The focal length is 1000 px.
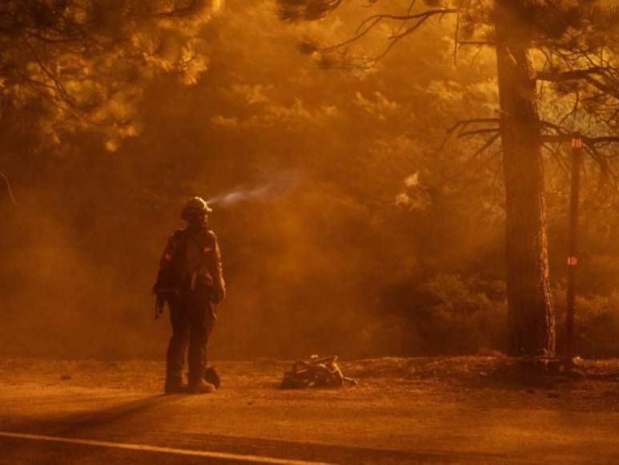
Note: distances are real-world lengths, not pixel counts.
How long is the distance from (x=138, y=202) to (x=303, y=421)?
15.3 meters

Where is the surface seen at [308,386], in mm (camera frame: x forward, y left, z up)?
(11845, 10, -1828)

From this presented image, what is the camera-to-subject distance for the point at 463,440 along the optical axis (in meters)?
8.20

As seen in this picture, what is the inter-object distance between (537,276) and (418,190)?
23.1 feet

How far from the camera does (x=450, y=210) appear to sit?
2101 centimetres

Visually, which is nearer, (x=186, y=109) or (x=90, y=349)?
(x=90, y=349)

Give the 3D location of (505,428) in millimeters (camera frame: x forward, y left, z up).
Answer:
(8772, -1718, -1715)

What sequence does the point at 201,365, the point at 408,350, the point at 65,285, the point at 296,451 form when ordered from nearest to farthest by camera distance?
the point at 296,451
the point at 201,365
the point at 408,350
the point at 65,285

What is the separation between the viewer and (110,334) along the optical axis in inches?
833

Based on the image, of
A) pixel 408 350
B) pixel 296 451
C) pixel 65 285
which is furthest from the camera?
pixel 65 285

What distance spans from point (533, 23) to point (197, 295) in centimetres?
503

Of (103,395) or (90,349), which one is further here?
(90,349)

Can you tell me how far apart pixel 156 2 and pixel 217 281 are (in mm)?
6839

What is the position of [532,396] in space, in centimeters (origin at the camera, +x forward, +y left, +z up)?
(1087, -242, -178)

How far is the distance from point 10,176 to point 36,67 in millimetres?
8267

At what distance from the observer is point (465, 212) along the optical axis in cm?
2089

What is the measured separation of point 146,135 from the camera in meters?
25.8

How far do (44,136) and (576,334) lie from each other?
11068 mm

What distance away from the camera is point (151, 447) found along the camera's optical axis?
8078mm

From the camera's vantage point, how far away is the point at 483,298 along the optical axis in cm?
1895

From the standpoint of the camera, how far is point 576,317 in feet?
58.9

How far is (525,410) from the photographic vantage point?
982 cm

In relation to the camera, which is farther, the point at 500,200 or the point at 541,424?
the point at 500,200
